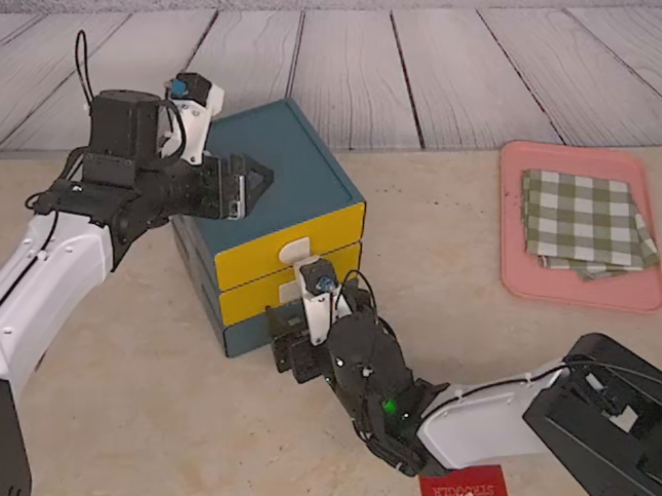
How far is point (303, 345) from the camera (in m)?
0.844
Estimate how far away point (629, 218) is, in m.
1.126
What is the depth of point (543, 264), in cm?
108.5
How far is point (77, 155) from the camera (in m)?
0.701
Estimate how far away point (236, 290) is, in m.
0.890
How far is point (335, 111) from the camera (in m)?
1.215
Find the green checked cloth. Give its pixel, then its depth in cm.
(581, 224), 112.5 cm
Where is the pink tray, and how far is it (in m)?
(642, 290), 1.064 m
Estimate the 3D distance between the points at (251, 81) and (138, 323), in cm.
39.7
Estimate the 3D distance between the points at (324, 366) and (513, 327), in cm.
33.1
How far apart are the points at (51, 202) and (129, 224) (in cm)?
6.5
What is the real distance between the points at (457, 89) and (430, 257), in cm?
26.9
